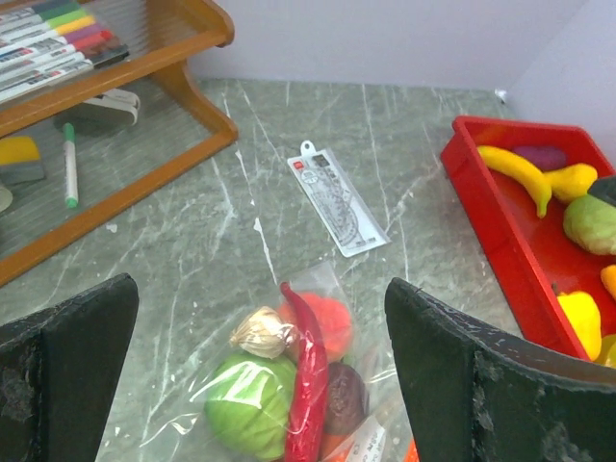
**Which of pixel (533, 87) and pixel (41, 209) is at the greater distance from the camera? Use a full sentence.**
Comparing how far pixel (533, 87) and pixel (41, 209) are from the camera, the farther is pixel (533, 87).

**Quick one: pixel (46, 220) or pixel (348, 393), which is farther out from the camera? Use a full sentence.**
Between pixel (46, 220) and pixel (348, 393), the one that lies farther from the camera is pixel (46, 220).

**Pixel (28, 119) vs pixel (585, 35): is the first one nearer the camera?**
Yes

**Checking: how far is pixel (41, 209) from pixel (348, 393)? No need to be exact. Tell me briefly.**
Going straight from pixel (41, 209) to pixel (348, 393) covers 383 millimetres.

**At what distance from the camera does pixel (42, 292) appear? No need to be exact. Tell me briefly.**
The camera sees pixel (42, 292) at a depth of 410 millimetres.

